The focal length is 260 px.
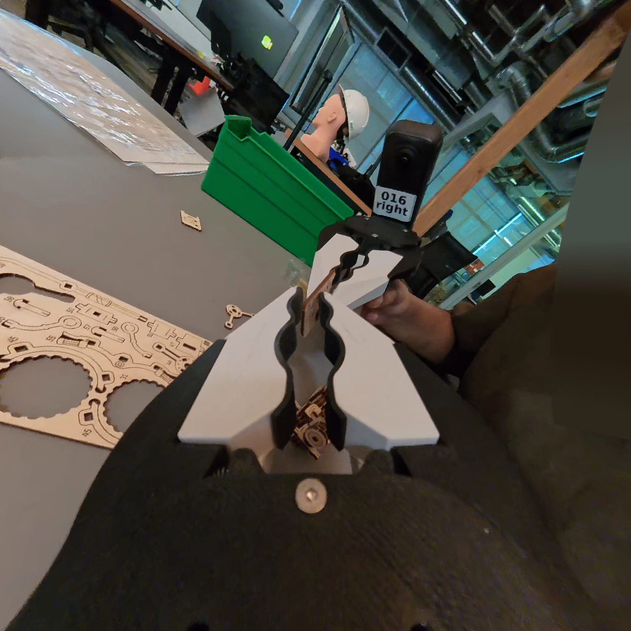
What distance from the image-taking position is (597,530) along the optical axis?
0.18 metres

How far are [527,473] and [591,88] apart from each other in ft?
10.67

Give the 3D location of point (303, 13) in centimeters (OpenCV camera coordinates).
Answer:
(-21.9, -566.5, 496.3)

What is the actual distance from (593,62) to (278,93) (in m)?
2.51

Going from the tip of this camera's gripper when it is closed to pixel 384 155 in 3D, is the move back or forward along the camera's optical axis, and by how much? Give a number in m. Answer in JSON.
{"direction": "forward", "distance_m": 0.074}

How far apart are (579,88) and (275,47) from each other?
4.52m

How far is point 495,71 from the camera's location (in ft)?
10.79

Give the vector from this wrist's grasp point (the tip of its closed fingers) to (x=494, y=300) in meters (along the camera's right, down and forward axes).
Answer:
(0.261, -0.007, 0.235)

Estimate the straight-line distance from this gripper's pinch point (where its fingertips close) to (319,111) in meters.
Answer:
1.72

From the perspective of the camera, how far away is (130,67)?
3.00 m

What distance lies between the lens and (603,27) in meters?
1.87

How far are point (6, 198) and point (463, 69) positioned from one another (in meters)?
5.56

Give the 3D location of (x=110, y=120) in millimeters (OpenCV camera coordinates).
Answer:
(-273, -260, 353)

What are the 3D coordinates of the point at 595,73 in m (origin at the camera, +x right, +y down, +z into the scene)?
(2.135, -1.847, 2.017)

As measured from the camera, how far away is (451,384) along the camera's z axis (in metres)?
0.42

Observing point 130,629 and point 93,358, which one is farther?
point 93,358

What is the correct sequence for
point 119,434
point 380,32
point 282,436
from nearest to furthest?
1. point 282,436
2. point 119,434
3. point 380,32

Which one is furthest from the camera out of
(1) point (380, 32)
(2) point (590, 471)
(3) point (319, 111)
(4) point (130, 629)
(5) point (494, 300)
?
(1) point (380, 32)

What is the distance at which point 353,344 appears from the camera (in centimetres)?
9.4

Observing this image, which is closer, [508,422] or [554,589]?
[554,589]

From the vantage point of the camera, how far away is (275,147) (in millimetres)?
529

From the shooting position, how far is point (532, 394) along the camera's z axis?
25.9 centimetres

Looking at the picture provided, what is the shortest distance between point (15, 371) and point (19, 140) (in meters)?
0.23

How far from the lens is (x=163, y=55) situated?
1936mm

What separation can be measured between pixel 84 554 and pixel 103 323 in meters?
0.15

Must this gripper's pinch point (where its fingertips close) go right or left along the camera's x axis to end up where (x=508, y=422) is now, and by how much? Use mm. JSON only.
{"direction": "right", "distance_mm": 192}

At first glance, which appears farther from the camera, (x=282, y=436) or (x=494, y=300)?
(x=494, y=300)
